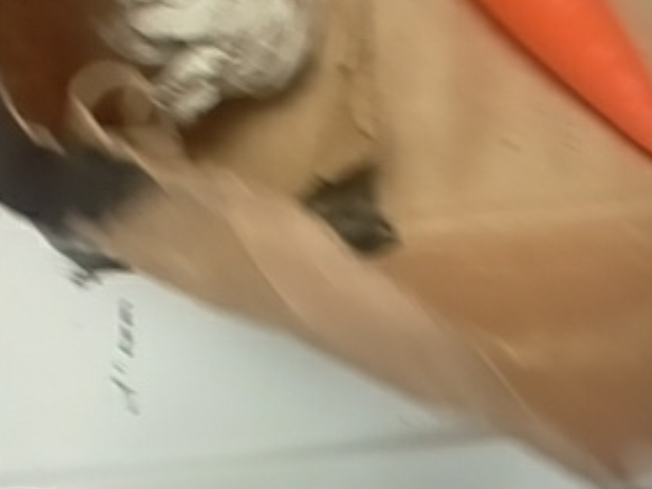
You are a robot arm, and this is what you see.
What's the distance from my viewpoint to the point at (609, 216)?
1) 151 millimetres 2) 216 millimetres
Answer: 2
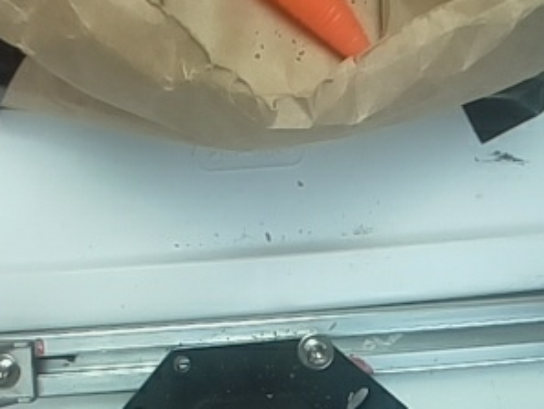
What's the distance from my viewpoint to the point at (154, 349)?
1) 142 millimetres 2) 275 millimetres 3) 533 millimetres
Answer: 2
